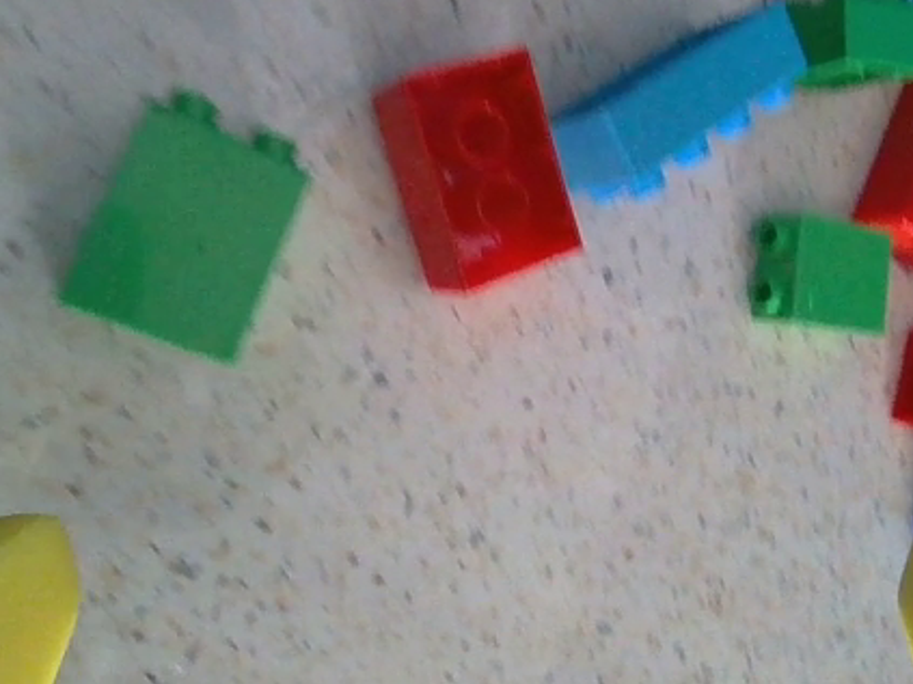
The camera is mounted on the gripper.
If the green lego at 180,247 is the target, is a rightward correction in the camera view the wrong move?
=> yes
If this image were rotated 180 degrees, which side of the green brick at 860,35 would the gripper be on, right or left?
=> right
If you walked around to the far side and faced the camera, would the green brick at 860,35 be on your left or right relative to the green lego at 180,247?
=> left
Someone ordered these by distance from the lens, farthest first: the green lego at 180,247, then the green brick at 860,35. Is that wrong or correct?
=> wrong
